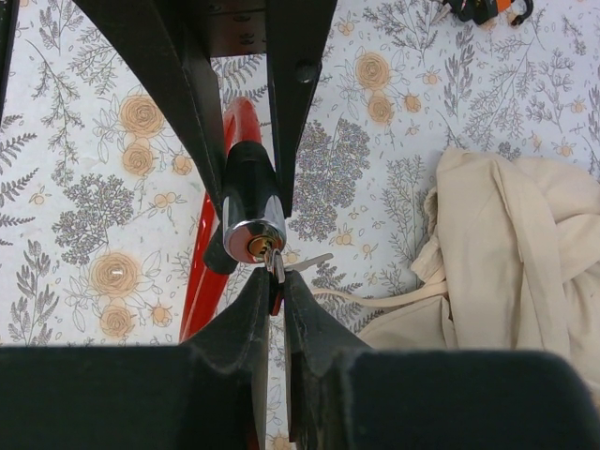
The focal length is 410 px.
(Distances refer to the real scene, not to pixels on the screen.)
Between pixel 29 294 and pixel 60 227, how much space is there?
0.206ft

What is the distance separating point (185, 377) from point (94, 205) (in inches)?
14.31

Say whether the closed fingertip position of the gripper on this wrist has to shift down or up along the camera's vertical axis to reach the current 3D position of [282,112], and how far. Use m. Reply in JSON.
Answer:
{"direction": "up", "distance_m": 0.062}

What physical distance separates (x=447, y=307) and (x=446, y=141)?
7.23 inches

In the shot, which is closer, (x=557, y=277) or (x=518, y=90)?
(x=557, y=277)

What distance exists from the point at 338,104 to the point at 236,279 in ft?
0.673

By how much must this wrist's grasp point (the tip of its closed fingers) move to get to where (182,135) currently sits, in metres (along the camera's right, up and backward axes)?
(-0.038, 0.055, -0.007)

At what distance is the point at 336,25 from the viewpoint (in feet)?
1.382

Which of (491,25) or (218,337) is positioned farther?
(491,25)

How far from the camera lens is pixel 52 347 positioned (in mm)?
34

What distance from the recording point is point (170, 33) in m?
0.121

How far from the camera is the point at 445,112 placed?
0.454 m

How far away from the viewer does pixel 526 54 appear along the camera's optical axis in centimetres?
48.7

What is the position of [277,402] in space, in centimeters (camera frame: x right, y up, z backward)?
(-0.7, -5.1, -11.5)

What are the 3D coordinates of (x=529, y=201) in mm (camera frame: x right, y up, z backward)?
(202, 21, -366)

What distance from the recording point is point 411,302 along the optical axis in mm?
406

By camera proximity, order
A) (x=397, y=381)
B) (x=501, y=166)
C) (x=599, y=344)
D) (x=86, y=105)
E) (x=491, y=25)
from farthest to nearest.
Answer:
(x=491, y=25) → (x=599, y=344) → (x=501, y=166) → (x=86, y=105) → (x=397, y=381)

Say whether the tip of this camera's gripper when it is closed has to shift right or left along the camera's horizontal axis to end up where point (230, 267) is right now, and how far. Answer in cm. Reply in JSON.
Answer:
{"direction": "left", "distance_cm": 2.5}

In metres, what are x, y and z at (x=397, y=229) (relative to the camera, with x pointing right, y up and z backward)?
(0.101, -0.005, -0.432)

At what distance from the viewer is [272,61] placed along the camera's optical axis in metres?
0.134

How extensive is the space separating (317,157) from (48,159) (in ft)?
0.809

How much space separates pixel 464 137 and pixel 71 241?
0.415 meters

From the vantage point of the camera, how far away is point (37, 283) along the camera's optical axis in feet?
1.100

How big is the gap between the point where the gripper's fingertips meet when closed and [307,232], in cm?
25.6

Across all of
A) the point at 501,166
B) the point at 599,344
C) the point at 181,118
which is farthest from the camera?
the point at 599,344

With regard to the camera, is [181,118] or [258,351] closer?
[258,351]

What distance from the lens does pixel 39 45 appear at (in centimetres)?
34.3
